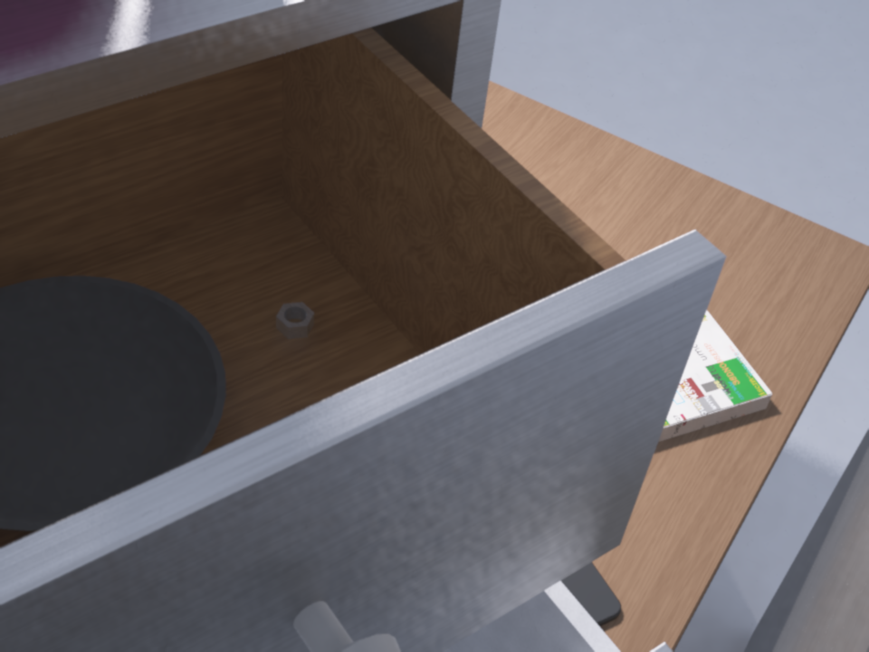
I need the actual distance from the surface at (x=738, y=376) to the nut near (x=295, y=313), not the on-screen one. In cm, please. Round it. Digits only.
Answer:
74
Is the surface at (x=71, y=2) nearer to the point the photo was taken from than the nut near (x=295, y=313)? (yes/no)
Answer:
yes
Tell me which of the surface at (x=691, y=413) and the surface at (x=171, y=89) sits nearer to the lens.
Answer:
surface at (x=171, y=89)
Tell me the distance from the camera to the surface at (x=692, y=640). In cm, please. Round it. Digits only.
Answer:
181
